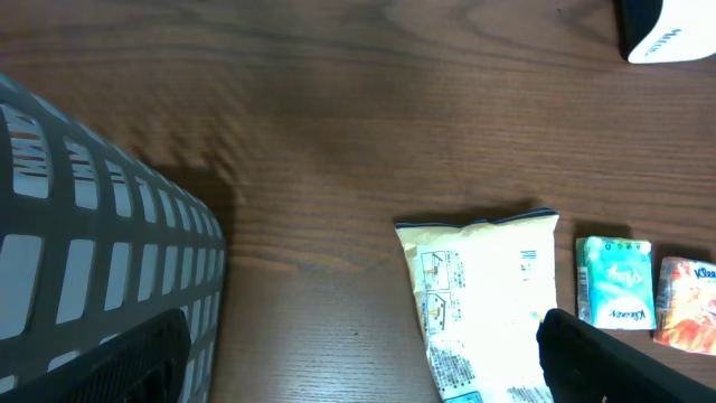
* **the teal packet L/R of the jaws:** Right.
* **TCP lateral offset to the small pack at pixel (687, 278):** Right: 26.8 centimetres.
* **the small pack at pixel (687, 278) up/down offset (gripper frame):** Down: 11.3 centimetres.
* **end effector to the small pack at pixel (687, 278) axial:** 16.7 centimetres.
